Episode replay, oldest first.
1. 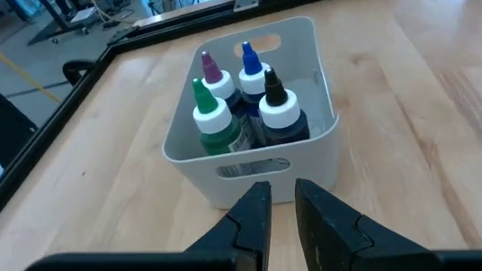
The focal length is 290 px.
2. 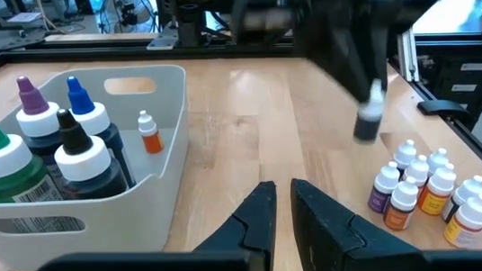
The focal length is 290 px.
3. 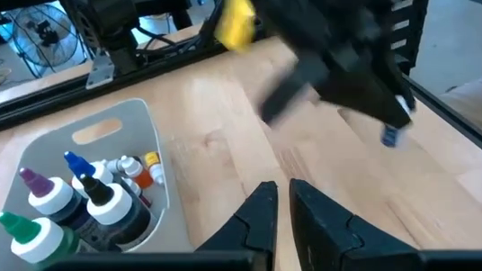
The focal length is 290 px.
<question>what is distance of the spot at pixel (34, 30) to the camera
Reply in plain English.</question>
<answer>In camera coordinates, the spot at pixel (34, 30) has a depth of 271.4 centimetres.</answer>
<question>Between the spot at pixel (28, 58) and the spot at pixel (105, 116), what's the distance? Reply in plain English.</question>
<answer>As the crow flies, the spot at pixel (28, 58) to the spot at pixel (105, 116) is 316.3 centimetres.</answer>
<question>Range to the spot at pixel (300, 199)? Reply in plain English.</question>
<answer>Seen from the camera, the spot at pixel (300, 199) lies at a depth of 8.7 centimetres.</answer>
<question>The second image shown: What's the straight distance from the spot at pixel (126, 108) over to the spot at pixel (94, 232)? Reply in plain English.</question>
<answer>The segment joining the spot at pixel (126, 108) and the spot at pixel (94, 232) has a length of 18.9 centimetres.</answer>
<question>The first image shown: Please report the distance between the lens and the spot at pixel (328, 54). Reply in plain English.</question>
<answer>The depth of the spot at pixel (328, 54) is 39.8 centimetres.</answer>
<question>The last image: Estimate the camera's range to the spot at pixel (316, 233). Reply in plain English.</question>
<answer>Looking through the camera, the spot at pixel (316, 233) is about 7.3 centimetres away.</answer>
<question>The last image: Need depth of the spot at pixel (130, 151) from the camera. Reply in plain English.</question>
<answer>The estimated depth of the spot at pixel (130, 151) from the camera is 36.3 centimetres.</answer>
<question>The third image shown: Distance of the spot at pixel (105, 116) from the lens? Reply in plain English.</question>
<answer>Along the camera's viewing axis, the spot at pixel (105, 116) is 33.5 centimetres out.</answer>
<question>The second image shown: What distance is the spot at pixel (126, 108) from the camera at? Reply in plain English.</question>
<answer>The spot at pixel (126, 108) has a depth from the camera of 34.0 centimetres.</answer>
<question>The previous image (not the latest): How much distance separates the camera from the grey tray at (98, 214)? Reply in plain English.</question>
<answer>The grey tray at (98, 214) is at a depth of 17.0 centimetres.</answer>
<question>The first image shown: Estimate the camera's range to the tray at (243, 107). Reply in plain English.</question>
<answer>Relative to the camera, the tray at (243, 107) sits at a depth of 24.6 centimetres.</answer>
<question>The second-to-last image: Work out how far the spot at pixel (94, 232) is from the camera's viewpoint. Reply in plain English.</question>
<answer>The spot at pixel (94, 232) is at a depth of 18.0 centimetres.</answer>
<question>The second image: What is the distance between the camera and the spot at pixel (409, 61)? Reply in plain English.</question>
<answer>The spot at pixel (409, 61) has a depth from the camera of 44.7 centimetres.</answer>
